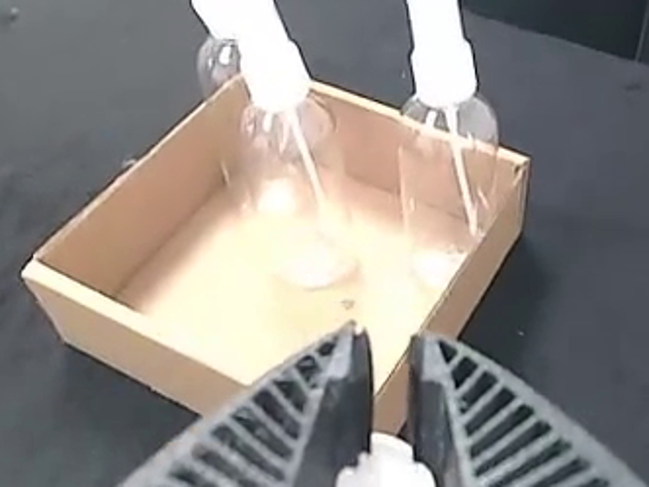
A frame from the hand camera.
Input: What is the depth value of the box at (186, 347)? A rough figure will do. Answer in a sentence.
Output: The distance from the camera to the box at (186, 347) comes out to 0.32 m.
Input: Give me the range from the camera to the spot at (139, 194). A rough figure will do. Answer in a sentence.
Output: The depth of the spot at (139, 194) is 0.39 m.
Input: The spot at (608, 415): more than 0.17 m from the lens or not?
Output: Yes.
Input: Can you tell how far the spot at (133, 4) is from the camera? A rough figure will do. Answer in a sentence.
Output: The distance from the camera to the spot at (133, 4) is 0.52 m.
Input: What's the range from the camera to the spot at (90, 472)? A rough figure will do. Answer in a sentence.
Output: The spot at (90, 472) is at a depth of 0.35 m.
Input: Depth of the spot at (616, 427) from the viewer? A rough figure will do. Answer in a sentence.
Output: The distance from the camera to the spot at (616, 427) is 0.33 m.
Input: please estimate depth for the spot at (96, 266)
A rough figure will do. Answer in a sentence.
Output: The distance from the camera to the spot at (96, 266) is 0.39 m.
